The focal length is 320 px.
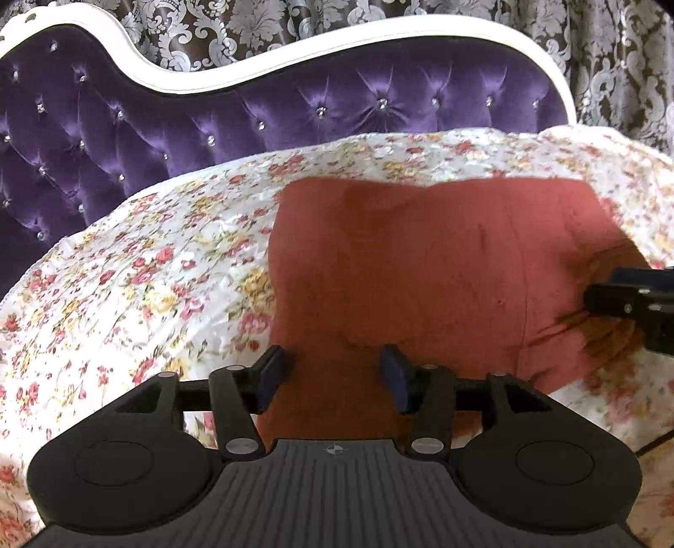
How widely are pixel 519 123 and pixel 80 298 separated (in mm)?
675

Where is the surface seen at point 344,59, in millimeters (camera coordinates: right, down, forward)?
(17, -332, 383)

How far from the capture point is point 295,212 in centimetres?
23.9

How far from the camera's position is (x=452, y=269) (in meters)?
0.17

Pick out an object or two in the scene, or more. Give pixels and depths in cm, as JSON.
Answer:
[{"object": "rust-red pants", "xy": [421, 261], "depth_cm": 18.0}, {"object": "floral bedspread", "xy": [148, 274], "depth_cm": 26.7}, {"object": "purple tufted headboard", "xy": [295, 114], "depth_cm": 43.0}]

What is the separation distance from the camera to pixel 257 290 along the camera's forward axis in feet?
0.74

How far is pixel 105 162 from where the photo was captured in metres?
0.42

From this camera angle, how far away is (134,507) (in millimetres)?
36

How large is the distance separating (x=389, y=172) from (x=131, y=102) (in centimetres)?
46.1

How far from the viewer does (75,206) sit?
0.43 meters

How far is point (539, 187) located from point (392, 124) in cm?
28.0

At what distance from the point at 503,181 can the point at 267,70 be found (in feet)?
1.30

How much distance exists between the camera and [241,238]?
282 mm

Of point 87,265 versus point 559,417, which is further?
point 87,265

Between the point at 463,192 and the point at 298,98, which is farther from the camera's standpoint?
the point at 298,98

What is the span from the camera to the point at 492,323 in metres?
0.14

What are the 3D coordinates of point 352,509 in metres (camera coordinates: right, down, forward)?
(0.003, 0.039, 0.044)
